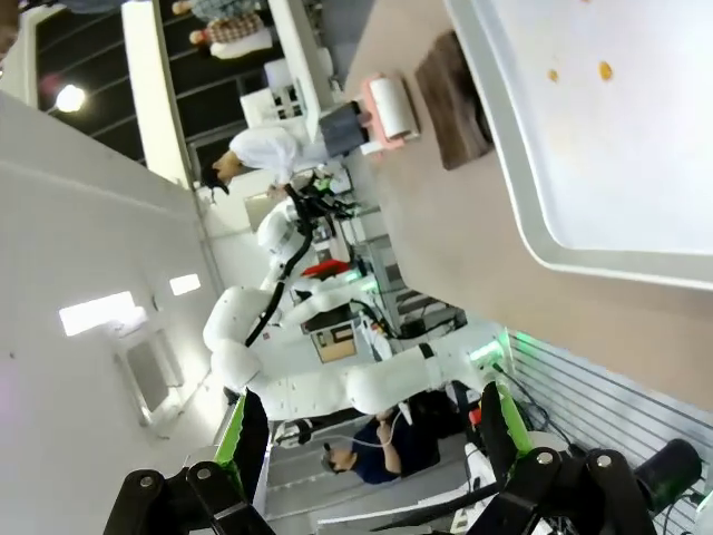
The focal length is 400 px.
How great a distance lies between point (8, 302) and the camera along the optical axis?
59.71 inches

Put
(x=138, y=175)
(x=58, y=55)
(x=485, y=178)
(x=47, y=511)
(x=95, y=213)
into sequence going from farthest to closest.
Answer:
(x=58, y=55)
(x=138, y=175)
(x=95, y=213)
(x=47, y=511)
(x=485, y=178)

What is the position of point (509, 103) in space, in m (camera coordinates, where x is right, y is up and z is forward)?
(0.158, 0.178, 0.376)

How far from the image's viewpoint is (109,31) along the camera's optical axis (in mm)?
5069

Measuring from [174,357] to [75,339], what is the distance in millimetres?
1477

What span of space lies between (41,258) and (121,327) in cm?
94.6

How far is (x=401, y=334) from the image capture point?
2.420 metres

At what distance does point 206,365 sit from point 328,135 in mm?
4120

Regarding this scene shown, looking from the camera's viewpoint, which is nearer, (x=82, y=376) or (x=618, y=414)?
(x=618, y=414)

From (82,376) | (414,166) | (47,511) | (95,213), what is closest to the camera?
(414,166)

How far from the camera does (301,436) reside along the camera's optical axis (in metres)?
2.362

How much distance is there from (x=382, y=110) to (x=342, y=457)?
2.716 metres

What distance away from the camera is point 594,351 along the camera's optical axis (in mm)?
372

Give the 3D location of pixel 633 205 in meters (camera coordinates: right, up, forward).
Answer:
(0.215, 0.054, 0.263)

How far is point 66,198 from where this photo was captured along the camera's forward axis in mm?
2339

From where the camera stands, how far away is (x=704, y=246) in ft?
0.656

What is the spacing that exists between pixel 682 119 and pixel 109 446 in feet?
8.996

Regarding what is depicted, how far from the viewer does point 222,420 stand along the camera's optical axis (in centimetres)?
409.7

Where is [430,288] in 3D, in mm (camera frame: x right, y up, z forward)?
(167, -29, 915)

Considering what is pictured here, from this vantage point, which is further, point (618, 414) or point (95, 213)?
point (95, 213)

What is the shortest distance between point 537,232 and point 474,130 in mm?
145

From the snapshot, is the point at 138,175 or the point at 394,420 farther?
the point at 138,175

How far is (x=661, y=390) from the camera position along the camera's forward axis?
0.904 feet
